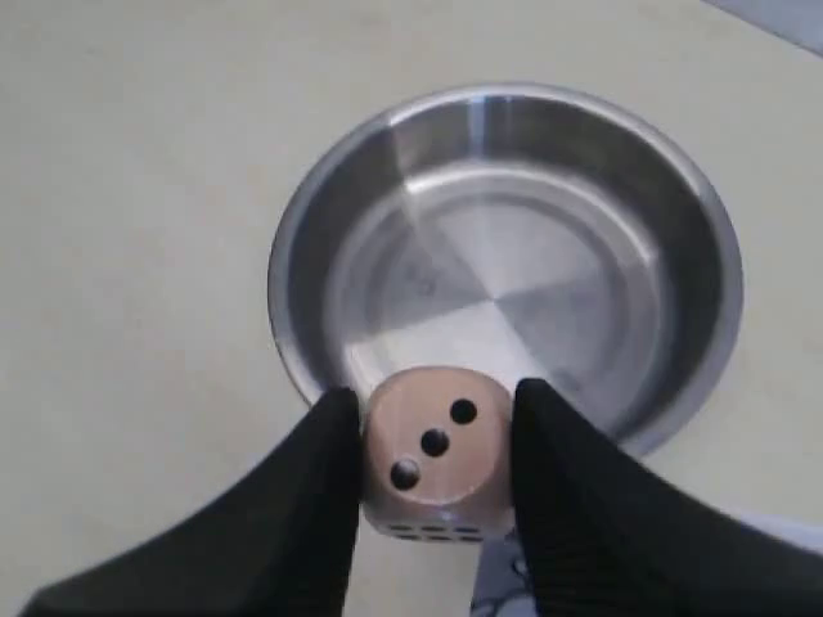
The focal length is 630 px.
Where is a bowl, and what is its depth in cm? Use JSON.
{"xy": [509, 232], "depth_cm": 30.2}
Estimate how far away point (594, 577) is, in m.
0.056
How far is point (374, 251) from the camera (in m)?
0.301
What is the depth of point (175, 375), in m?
0.289
